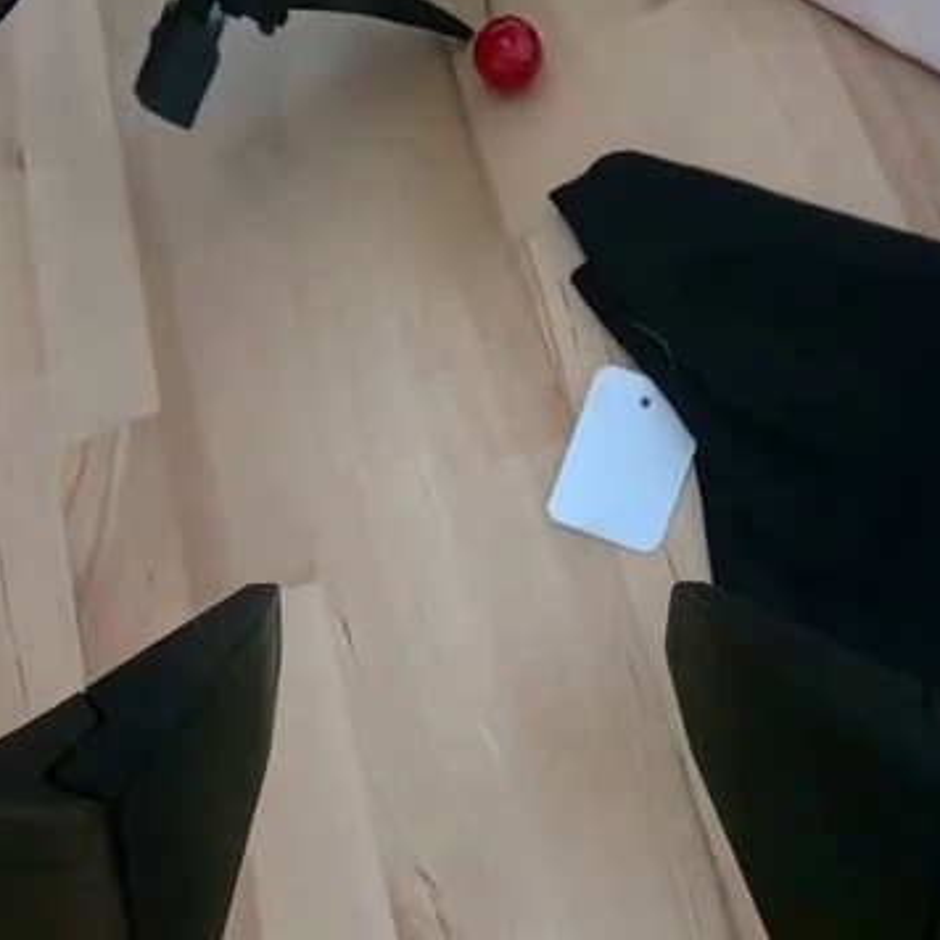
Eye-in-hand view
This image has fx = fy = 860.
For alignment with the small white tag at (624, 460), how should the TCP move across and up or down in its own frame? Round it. Right by 0.05 m, down by 0.03 m.
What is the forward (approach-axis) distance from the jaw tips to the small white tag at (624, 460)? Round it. 0.15 m.
